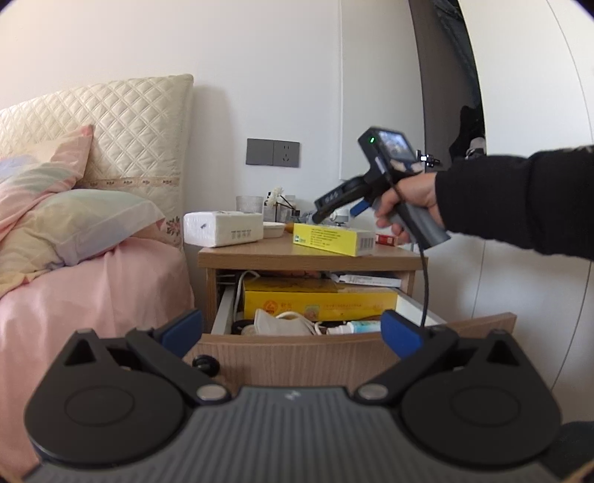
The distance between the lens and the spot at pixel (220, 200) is 85 cm.
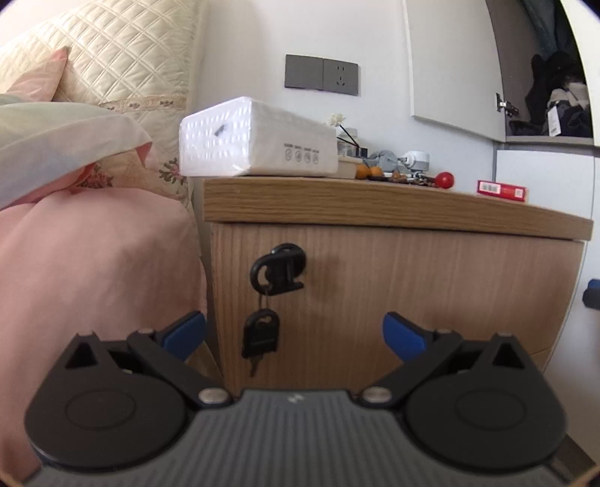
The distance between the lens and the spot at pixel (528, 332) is 22 cm.
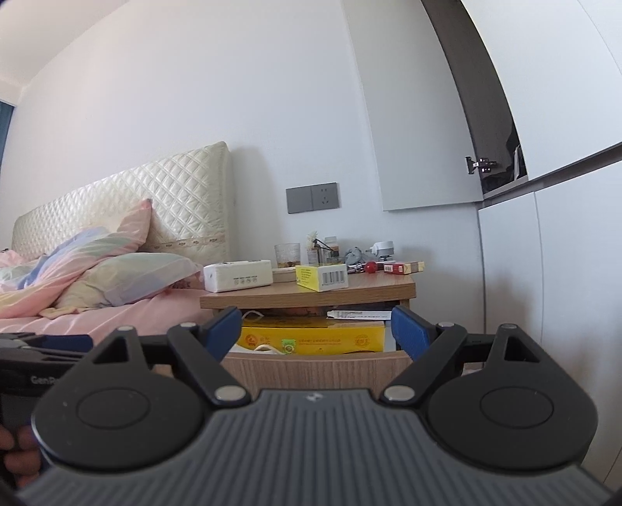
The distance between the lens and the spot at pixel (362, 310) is 51 cm.
